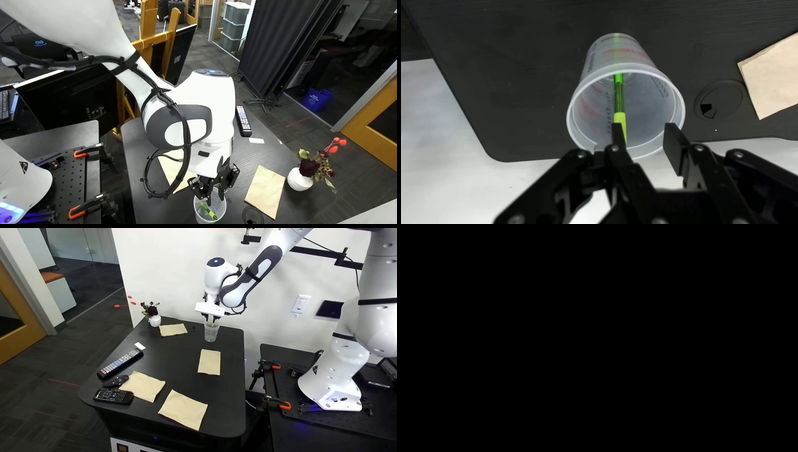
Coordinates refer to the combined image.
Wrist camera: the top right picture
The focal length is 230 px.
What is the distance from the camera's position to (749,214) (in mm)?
73

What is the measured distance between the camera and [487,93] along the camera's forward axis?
28.5cm

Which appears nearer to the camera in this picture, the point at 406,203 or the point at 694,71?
the point at 694,71

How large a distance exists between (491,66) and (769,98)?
35.2 centimetres

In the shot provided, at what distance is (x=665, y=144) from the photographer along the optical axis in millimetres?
166

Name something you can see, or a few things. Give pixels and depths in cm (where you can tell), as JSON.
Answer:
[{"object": "round cable cover", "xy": [720, 100]}, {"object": "green-yellow pen", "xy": [619, 100], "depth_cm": 21.3}, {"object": "clear cup", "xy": [652, 105]}]

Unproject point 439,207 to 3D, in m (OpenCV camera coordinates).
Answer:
(-0.332, 0.193, 0.467)

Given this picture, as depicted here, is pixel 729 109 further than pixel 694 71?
Yes

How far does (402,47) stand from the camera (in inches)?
35.57

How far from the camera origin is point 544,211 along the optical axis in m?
0.084

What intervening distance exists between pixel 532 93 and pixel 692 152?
0.713ft

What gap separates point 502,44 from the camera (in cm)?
24.7

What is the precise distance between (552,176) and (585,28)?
7.11 inches

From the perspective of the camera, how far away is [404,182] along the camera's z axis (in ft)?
1.674

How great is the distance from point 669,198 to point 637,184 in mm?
14

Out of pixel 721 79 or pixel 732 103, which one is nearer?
pixel 721 79

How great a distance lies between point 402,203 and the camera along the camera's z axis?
0.479m

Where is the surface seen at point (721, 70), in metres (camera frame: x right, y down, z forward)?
(0.146, -0.051, 0.276)
